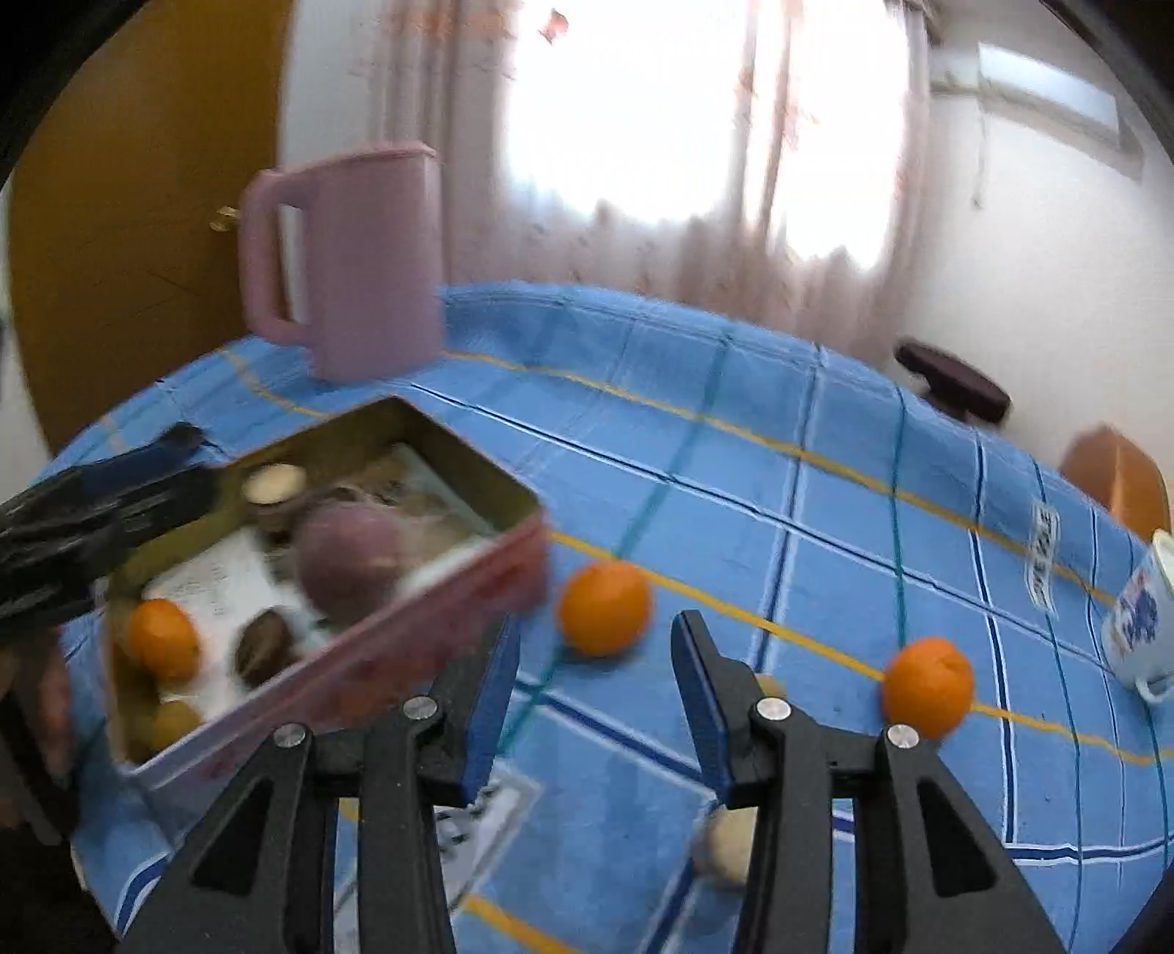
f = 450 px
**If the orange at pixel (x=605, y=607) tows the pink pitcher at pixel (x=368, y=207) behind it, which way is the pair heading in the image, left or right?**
right

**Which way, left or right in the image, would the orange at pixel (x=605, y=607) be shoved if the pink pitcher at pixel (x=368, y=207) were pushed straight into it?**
right

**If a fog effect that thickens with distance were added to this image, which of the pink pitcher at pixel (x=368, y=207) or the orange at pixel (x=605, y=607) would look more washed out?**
the pink pitcher

